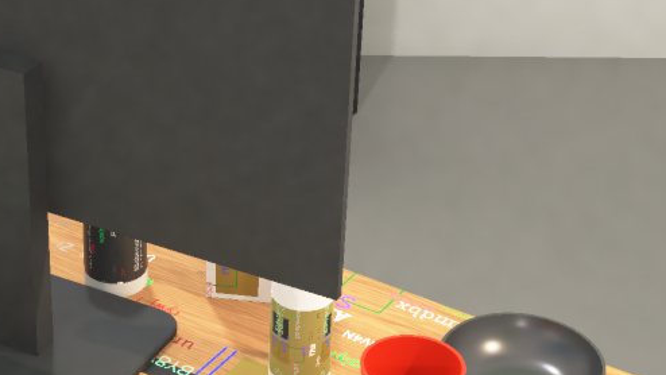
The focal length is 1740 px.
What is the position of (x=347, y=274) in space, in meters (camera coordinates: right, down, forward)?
(0.013, 0.081, 1.630)

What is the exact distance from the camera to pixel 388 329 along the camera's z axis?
1557mm

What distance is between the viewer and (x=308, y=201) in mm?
1312

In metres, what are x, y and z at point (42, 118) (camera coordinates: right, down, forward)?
(-0.232, -0.056, 1.384)

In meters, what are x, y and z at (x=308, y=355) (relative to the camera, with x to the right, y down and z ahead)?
(-0.021, 0.139, 1.442)

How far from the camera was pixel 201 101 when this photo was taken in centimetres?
131.2

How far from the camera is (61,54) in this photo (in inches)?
53.17

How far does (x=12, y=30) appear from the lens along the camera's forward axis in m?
1.361

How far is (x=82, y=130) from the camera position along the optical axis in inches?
54.18

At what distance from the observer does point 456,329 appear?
1503 millimetres

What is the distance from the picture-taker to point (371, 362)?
4.558 ft

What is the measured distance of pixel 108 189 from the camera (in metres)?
1.393
